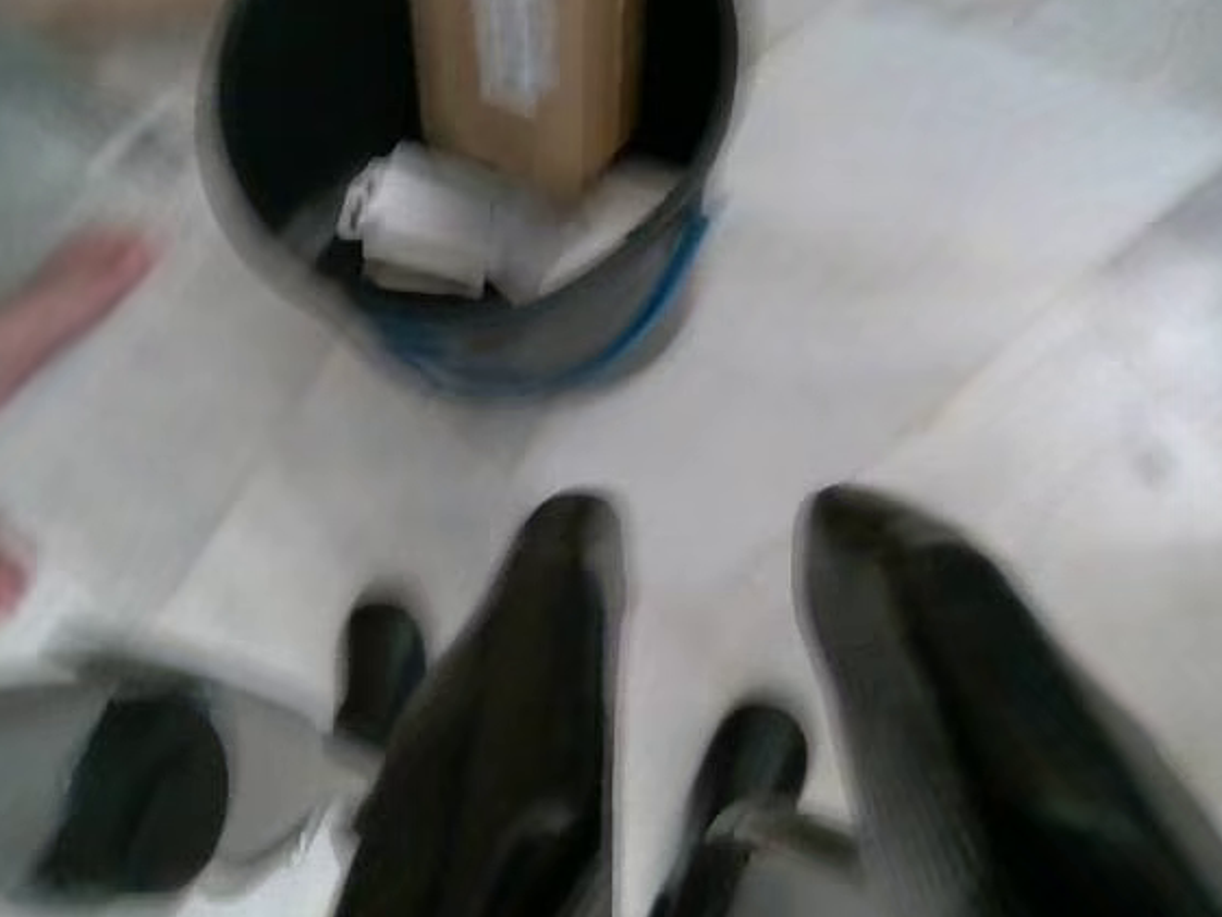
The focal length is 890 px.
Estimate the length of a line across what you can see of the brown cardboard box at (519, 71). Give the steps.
True size ~ 12.8 cm
Edge pixels: (419, 71), (637, 71)
Size in the image = 637 - 419 = 218 px
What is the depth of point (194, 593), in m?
0.721
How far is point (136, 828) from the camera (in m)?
0.310
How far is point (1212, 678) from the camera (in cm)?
60.4
